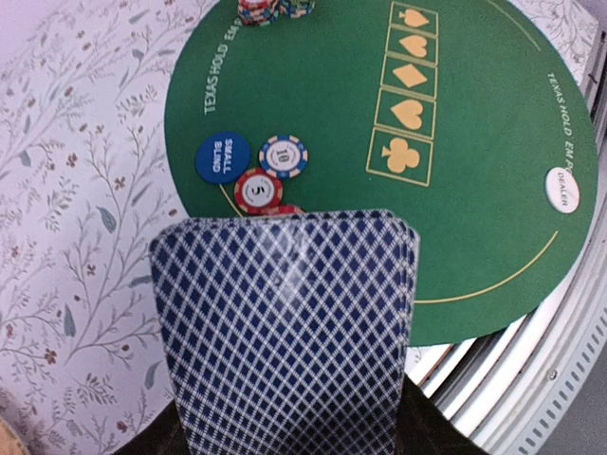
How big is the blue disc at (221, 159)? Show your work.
True size ≈ 4.9 cm
Endpoints: (203, 178), (243, 138)
Size in the image = √((243 − 203)² + (178 − 138)²) = 57 px
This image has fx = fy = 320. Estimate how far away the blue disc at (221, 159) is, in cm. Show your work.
Depth = focal length × true size / size in the image = 320 × 4.9 / 57 = 27.5 cm
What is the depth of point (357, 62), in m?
0.286
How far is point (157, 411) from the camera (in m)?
0.229
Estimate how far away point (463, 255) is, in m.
0.243
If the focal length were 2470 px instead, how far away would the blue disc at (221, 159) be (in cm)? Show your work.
Depth = focal length × true size / size in the image = 2470 × 4.9 / 57 = 212.3 cm
